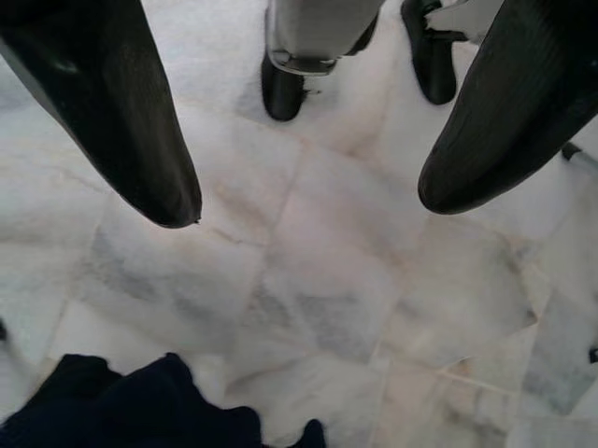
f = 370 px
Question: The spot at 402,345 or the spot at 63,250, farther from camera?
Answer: The spot at 402,345.

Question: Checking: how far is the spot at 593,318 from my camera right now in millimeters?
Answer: 805 millimeters.

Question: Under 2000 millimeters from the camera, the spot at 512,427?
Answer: Yes.

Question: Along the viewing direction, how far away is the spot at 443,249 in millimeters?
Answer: 710 millimeters.

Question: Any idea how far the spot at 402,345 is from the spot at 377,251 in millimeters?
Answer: 199 millimeters.

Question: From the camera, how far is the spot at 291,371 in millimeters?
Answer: 692 millimeters.

